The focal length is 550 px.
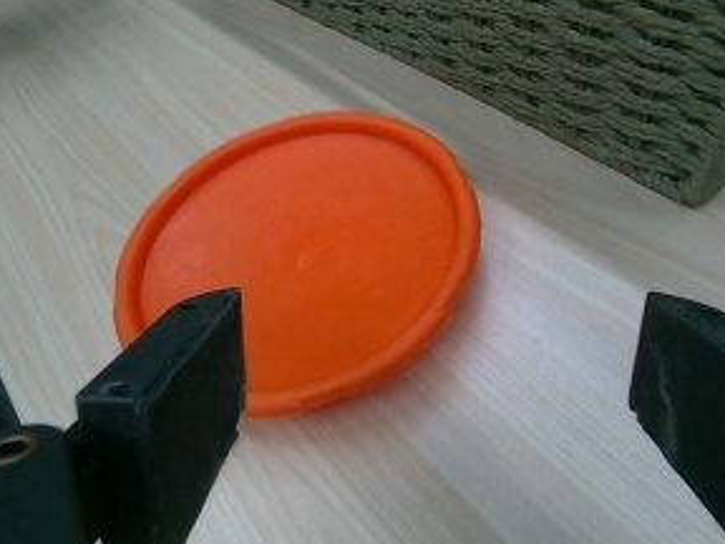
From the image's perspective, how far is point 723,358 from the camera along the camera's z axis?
0.074m

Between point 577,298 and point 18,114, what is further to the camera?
point 18,114

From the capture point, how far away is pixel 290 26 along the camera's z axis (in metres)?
0.356

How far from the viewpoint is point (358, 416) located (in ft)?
0.636

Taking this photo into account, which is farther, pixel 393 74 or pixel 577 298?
pixel 393 74

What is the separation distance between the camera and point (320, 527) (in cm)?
17.5

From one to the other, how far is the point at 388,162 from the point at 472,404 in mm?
111

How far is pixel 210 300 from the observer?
0.093 m

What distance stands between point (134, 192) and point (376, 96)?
5.44 inches

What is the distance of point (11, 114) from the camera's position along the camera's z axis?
0.368 m

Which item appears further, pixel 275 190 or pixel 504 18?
pixel 275 190

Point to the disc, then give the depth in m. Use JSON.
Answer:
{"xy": [305, 243], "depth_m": 0.235}

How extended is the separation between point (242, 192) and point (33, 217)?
131mm

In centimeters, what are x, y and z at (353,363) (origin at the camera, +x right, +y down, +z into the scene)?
(-0.3, 3.3, 19.7)

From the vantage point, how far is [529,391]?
18.5 centimetres

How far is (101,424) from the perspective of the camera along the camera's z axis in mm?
65

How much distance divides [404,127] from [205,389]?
18.1 centimetres

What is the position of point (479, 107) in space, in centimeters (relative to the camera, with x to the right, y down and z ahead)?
(5.8, -8.2, 27.2)
